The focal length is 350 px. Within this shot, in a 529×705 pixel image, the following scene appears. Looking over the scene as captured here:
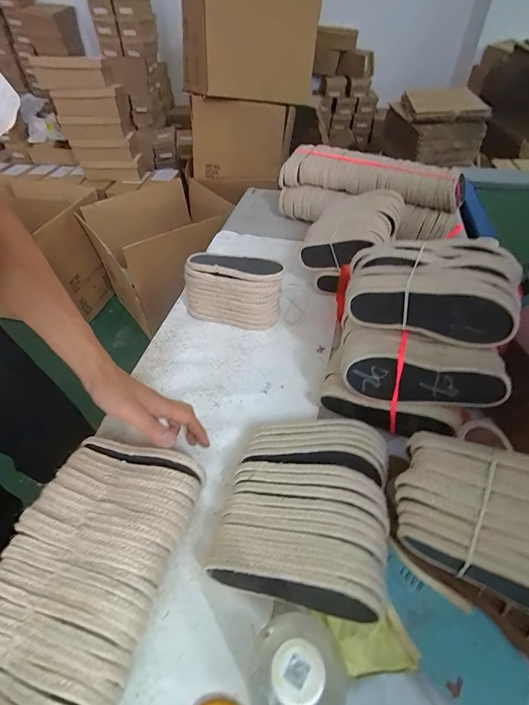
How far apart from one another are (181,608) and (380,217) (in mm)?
638

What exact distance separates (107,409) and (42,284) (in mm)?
149

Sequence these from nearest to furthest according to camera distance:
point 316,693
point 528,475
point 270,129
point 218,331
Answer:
point 316,693 → point 528,475 → point 218,331 → point 270,129

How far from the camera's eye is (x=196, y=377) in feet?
1.867

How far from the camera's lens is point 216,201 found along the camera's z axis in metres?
1.449

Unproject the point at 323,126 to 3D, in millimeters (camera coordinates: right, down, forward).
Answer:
(361, -1368, 2136)

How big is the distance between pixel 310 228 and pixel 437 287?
0.369 meters

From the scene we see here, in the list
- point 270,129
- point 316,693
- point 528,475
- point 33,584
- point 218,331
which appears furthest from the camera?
point 270,129

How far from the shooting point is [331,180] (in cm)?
82.4

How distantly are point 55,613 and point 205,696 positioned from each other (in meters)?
0.153

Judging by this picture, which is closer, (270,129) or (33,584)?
(33,584)

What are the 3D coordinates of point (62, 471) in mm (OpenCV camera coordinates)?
(-232, 137, 405)

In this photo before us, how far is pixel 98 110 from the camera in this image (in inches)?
56.29

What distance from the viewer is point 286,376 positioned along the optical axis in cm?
56.0

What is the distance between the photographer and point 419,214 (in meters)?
0.777

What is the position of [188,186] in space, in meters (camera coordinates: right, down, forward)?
(-0.332, -0.732, 1.552)

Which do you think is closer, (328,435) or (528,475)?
(528,475)

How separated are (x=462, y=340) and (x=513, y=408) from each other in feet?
0.393

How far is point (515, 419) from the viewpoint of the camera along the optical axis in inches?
16.58

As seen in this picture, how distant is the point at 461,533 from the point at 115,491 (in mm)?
338

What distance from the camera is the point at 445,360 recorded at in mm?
395

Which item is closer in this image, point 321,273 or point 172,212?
point 321,273

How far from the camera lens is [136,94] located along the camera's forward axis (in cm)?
192.6
